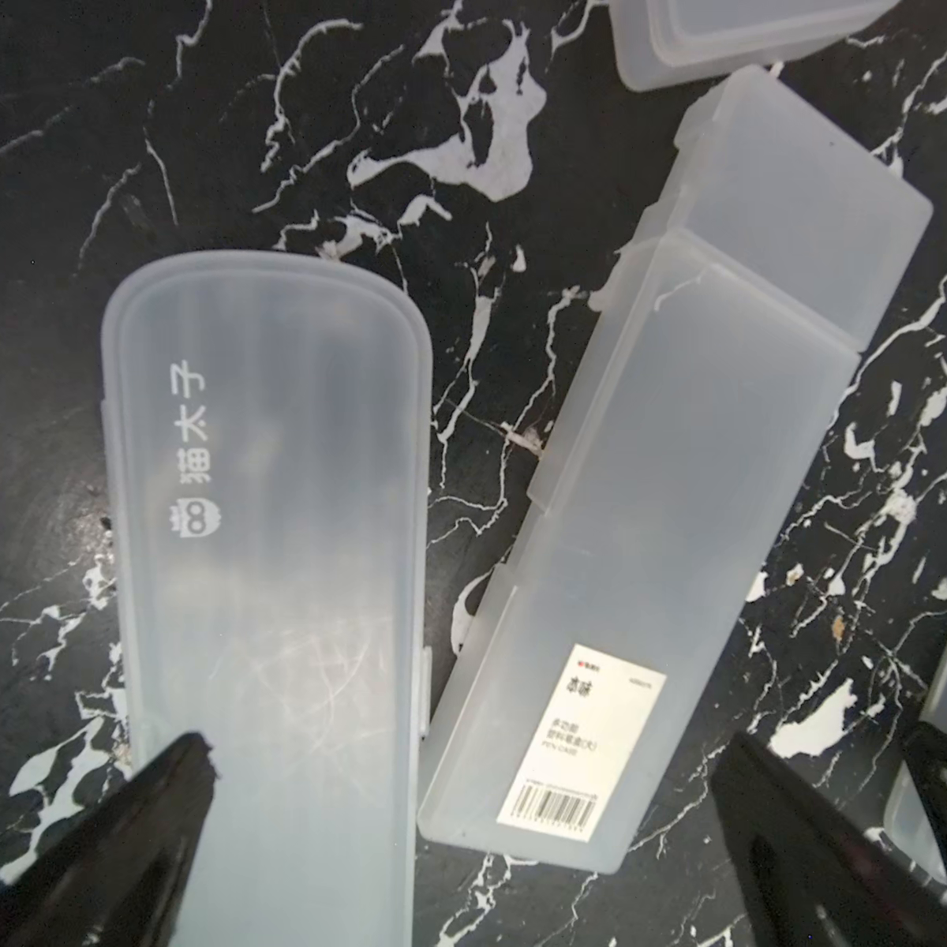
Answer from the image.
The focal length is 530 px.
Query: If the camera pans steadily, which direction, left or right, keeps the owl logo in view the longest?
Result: left
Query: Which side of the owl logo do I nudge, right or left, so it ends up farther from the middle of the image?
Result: right
